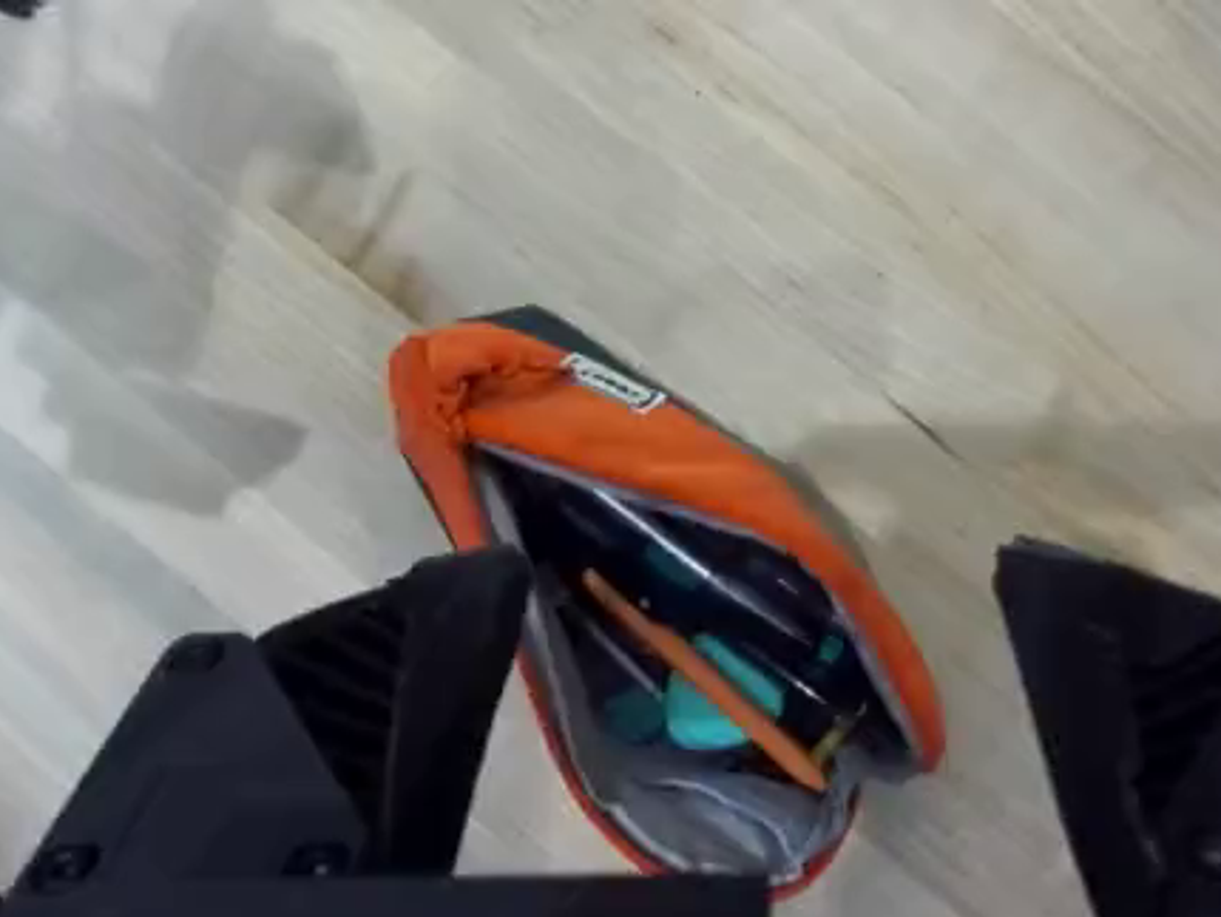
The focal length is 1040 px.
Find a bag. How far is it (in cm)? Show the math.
Pixel: (731, 691)
Opposite edges: (483, 317), (831, 853)
Span in the image = √((831 − 483)² + (853 − 317)²) = 639 px
Actual span ≈ 21.9 cm
Distance from the camera = focal length × actual span ÷ span in the image = 1040 × 21.9 ÷ 639 = 35.6 cm
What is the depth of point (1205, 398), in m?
0.381
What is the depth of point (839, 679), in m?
0.367
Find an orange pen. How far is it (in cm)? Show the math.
Pixel: (787, 753)
Opposite edges: (586, 571), (824, 786)
Span in the image = √((824 − 586)² + (786 − 571)²) = 321 px
Actual span ≈ 11.1 cm
Distance from the camera = focal length × actual span ÷ span in the image = 1040 × 11.1 ÷ 321 = 36.0 cm
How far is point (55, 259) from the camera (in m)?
0.411
